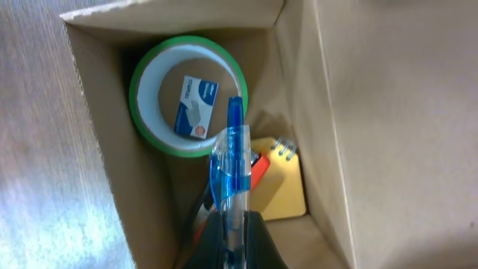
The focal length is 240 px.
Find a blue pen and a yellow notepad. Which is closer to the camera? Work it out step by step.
Blue pen: pixel (233, 160), depth ≈ 8.6 cm
Yellow notepad: pixel (280, 187), depth ≈ 22.6 cm
Depths: 8.6 < 22.6
Closer: blue pen
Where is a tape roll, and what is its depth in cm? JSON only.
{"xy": [150, 91], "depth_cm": 20.6}
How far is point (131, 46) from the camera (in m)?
0.187
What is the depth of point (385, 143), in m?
0.137
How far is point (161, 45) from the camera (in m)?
0.176
